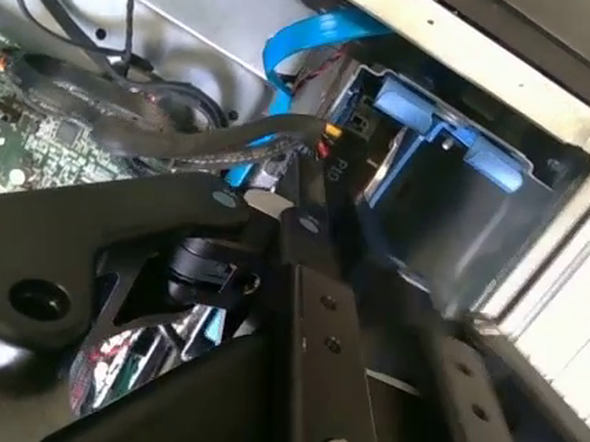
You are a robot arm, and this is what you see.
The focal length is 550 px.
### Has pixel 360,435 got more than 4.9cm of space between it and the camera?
yes

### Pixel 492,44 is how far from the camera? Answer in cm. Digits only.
13.3

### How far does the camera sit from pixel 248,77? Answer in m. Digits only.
0.296

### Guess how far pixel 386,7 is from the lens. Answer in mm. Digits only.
132

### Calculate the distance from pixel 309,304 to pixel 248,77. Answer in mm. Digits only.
227

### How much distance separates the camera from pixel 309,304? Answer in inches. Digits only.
3.5

